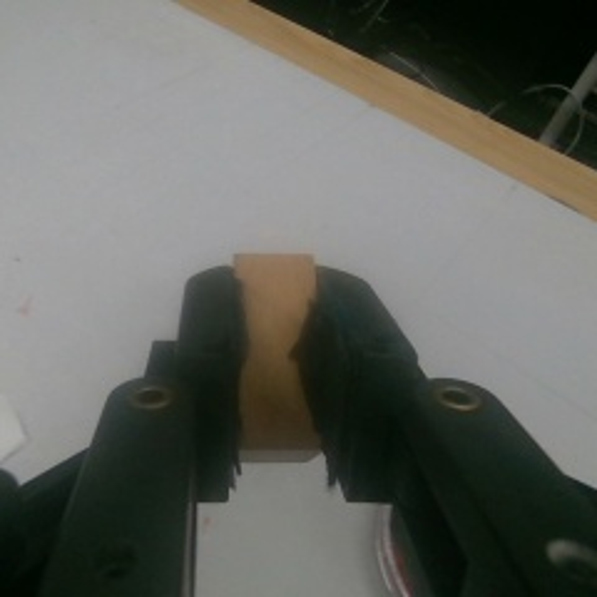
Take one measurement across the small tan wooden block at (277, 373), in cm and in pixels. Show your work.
Real size ≈ 3.6 cm
Edges: (274, 253), (280, 460)
Size in the image = √((280 - 274)² + (460 - 253)²) = 207 px
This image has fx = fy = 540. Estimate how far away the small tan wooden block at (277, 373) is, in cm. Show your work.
Distance from the camera = focal length × real size / size in the image = 540 × 3.6 / 207 = 9.4 cm
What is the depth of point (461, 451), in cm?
6.1
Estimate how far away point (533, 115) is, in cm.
151.7
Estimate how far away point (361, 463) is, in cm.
7.9
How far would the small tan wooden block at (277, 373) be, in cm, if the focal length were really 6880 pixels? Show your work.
Distance from the camera = focal length × real size / size in the image = 6880 × 3.6 / 207 = 119.7 cm
